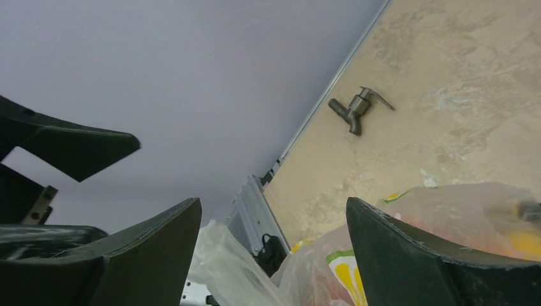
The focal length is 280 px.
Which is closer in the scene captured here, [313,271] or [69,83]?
[313,271]

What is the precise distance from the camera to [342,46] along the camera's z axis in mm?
609

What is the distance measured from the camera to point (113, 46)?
46.6 cm

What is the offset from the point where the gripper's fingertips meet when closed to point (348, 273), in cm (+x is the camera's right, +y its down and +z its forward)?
(6.2, 7.2, 8.2)

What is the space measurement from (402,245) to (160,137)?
1.889 ft

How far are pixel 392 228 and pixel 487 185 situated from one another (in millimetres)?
292

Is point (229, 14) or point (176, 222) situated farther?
point (229, 14)

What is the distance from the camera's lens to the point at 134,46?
47.8 centimetres

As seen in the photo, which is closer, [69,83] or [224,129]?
[69,83]

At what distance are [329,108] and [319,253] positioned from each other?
14.20 inches

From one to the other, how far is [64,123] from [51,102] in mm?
357

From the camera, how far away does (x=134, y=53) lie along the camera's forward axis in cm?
48.2

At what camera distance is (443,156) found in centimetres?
36.0

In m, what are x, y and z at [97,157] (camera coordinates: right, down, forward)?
(-0.144, 0.001, 0.222)

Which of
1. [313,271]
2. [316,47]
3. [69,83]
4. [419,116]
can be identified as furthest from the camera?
[316,47]

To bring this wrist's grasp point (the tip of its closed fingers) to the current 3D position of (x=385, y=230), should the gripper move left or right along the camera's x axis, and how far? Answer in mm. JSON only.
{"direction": "right", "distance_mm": 40}

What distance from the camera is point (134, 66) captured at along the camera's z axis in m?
0.494

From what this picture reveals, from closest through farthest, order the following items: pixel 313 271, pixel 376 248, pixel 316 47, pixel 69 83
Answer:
pixel 376 248 < pixel 313 271 < pixel 69 83 < pixel 316 47

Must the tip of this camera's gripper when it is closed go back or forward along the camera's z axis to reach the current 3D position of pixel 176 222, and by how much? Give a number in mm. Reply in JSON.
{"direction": "back", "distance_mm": 36}

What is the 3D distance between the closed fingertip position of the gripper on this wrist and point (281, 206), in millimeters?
455

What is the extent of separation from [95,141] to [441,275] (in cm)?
23.6

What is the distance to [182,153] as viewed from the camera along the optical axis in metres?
0.619

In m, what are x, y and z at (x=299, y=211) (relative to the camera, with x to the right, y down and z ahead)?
(0.047, 0.108, 0.546)

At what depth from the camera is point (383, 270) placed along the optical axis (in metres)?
0.098

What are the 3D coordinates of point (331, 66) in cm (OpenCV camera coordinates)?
(12.6, -20.5, 62.6)

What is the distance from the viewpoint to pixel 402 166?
0.401 m

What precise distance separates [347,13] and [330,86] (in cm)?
15.2
